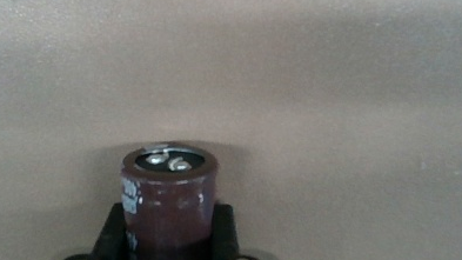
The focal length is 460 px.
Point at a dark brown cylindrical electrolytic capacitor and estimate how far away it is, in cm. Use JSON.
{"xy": [168, 178], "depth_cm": 12.5}
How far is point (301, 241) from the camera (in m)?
0.164
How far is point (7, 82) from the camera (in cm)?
16.1
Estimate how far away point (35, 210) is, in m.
0.167
